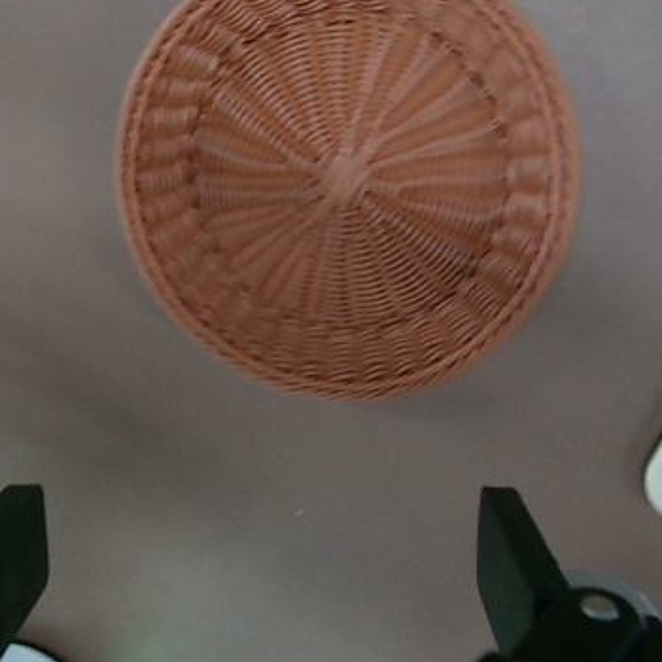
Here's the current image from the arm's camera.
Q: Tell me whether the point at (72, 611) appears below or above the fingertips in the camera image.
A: Below
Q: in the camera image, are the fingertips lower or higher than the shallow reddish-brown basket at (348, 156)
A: Lower
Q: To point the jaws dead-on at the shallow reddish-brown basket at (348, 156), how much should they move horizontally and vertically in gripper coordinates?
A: Right by 3.2 cm; up by 6.7 cm
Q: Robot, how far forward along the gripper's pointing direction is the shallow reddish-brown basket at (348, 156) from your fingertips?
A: 35.2 cm
